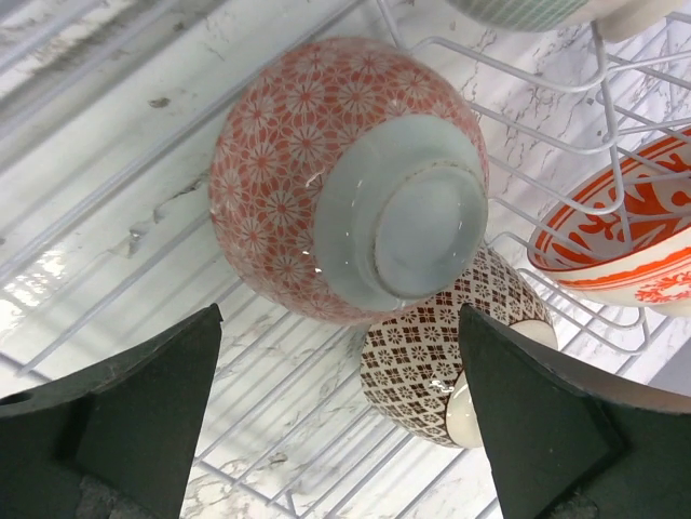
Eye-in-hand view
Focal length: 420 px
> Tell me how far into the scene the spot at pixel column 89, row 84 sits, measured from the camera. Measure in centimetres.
14.7 cm
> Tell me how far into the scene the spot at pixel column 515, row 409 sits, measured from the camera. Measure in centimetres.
10.2 cm
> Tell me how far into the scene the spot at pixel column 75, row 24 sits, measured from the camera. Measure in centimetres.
14.0 cm
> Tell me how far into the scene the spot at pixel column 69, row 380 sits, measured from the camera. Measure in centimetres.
8.7 cm
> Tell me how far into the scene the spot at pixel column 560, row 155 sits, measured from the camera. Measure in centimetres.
27.6 cm
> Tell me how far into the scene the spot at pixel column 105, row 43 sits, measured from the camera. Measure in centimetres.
14.5 cm
